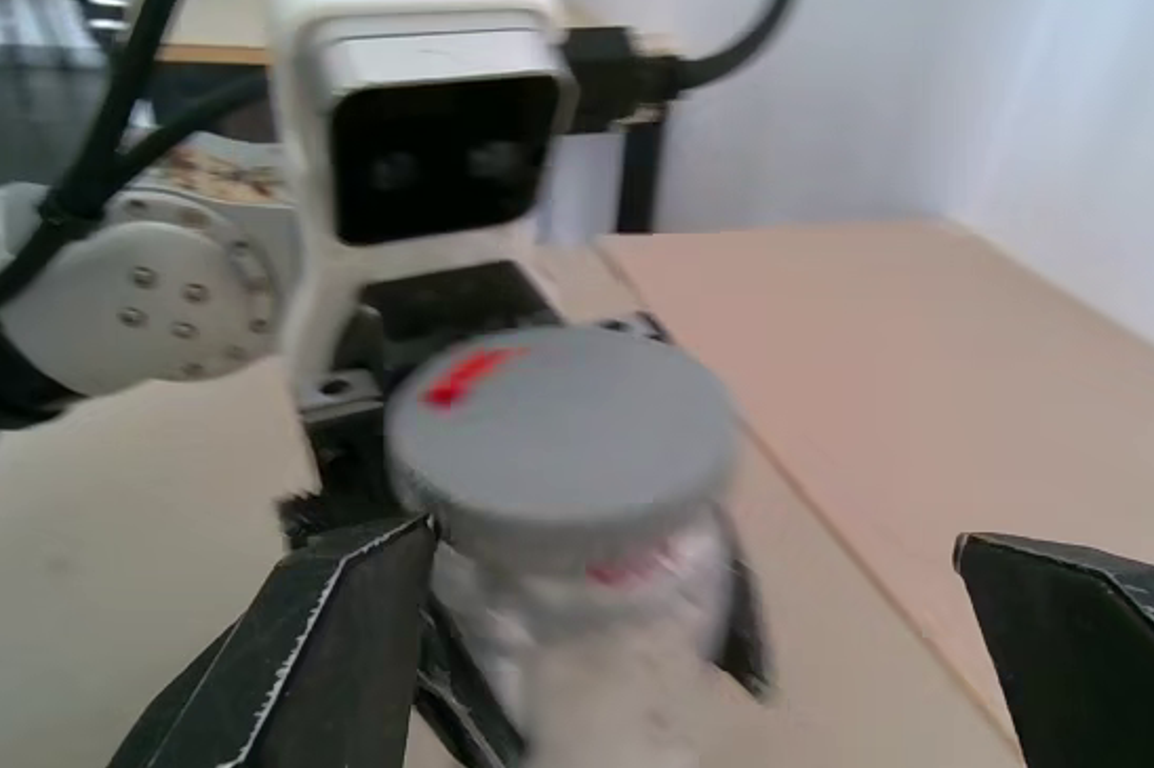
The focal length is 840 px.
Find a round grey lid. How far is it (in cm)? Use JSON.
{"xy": [561, 447], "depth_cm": 11.4}
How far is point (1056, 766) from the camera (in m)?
0.08
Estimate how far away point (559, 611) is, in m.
0.11
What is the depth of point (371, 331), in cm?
15.9
